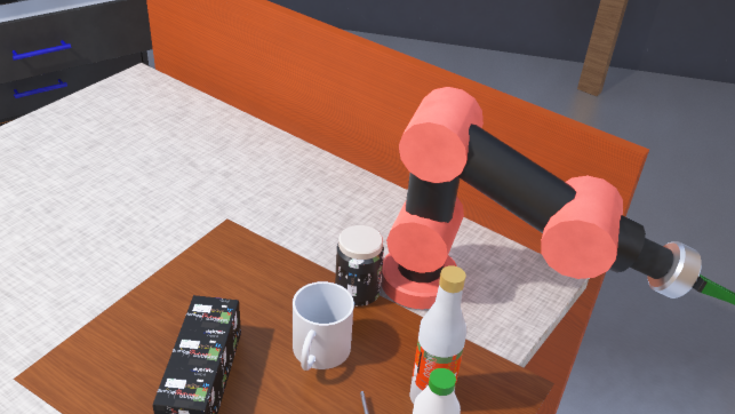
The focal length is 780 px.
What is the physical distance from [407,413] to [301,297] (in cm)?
21.9

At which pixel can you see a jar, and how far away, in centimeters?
(360, 263), 114.4 centimeters

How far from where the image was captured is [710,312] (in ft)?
7.832

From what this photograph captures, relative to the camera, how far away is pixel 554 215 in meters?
0.996

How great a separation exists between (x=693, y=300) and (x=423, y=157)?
67.21 inches

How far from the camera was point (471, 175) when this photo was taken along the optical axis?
40.87 inches

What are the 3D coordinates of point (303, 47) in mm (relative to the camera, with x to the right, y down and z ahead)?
(-123, -305, 1506)

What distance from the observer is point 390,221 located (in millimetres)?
1377

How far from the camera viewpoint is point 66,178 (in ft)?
4.644

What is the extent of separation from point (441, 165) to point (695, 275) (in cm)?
35.9

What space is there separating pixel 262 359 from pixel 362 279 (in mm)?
189

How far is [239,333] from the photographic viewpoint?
1.130 metres

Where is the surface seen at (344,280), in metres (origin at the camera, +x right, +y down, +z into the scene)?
(-0.035, 0.111, 1.174)

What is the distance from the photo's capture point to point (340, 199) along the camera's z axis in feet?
4.650

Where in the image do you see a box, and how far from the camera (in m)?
[198,371], 0.995 m

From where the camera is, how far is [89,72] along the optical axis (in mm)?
2139
